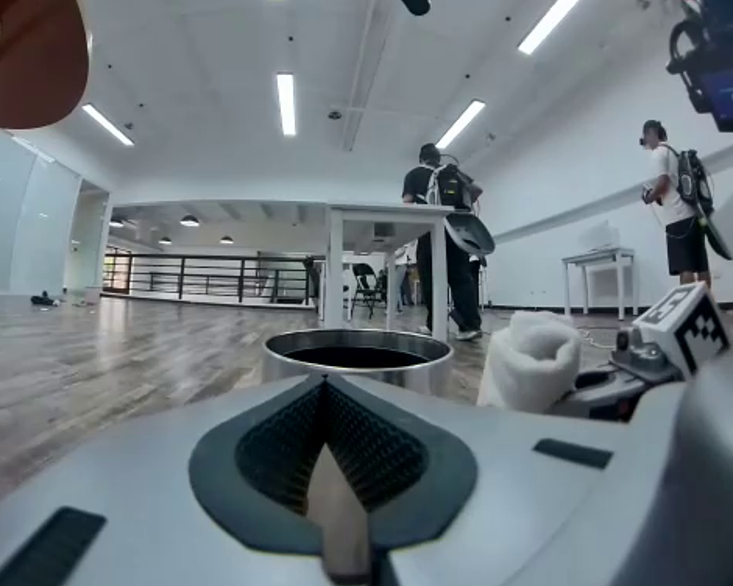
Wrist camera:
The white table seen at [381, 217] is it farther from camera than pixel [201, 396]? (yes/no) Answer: yes
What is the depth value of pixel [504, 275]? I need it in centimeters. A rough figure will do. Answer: 459
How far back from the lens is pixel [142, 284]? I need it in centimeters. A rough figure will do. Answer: 372
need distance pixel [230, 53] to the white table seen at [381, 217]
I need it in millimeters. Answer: 3663
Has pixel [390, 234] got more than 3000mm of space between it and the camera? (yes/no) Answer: no
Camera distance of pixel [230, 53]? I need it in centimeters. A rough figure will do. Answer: 196
